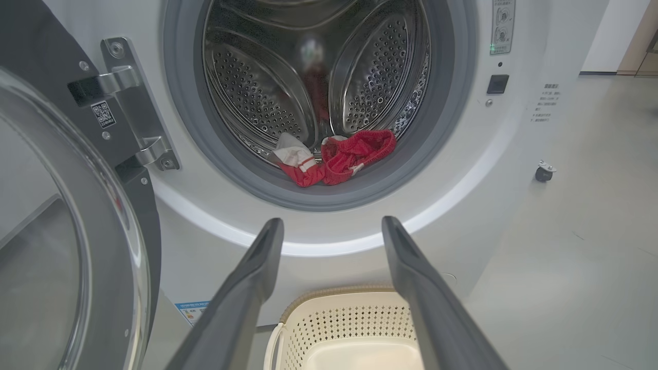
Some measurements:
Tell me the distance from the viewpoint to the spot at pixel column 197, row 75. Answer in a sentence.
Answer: I'd say 25.4 centimeters.
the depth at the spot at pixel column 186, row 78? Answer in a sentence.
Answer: It's roughly 24.7 centimeters from the lens.
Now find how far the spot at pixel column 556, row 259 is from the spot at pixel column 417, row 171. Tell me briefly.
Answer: Approximately 74.5 centimeters.
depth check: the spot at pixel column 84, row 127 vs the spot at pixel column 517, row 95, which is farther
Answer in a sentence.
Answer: I think the spot at pixel column 517, row 95.
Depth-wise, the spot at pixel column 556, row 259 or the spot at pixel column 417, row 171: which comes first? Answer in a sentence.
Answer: The spot at pixel column 417, row 171 sits closer.
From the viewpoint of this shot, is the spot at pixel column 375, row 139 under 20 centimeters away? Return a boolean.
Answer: False
